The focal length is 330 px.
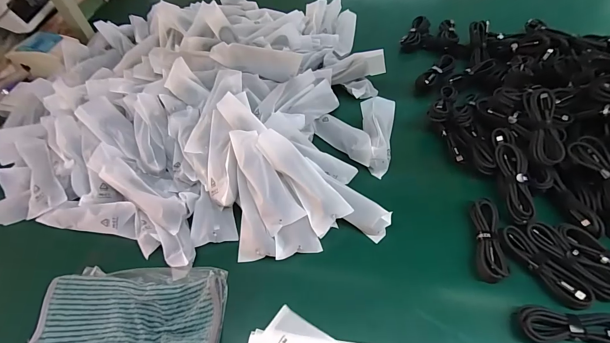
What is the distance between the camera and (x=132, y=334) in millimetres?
390

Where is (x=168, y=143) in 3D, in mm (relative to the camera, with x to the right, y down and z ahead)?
(-218, -44, 521)

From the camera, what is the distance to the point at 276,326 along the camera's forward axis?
1.261ft

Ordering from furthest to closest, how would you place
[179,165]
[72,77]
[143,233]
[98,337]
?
1. [72,77]
2. [179,165]
3. [143,233]
4. [98,337]

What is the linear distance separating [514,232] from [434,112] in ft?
0.690

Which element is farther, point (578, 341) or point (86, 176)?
point (86, 176)

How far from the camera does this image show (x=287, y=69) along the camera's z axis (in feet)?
1.866

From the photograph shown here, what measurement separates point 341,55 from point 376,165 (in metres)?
0.281

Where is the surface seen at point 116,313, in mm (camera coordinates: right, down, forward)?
(-235, 178, 408)

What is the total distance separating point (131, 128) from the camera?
53.1cm

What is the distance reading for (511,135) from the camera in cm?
47.9

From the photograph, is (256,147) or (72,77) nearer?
(256,147)

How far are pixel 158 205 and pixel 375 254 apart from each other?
303mm

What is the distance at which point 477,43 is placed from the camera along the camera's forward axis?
2.104 ft

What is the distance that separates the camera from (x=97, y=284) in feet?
1.395

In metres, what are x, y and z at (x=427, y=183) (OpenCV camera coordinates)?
(0.199, 0.020, 0.530)

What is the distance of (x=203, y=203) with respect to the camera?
0.473 m

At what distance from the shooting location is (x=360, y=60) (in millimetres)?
602

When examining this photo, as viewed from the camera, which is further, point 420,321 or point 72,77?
point 72,77

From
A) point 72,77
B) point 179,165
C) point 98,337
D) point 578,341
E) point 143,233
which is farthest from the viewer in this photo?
point 72,77

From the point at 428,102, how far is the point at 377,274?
1.166 feet

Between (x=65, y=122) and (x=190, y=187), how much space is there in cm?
23.8

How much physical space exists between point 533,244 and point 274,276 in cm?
32.9
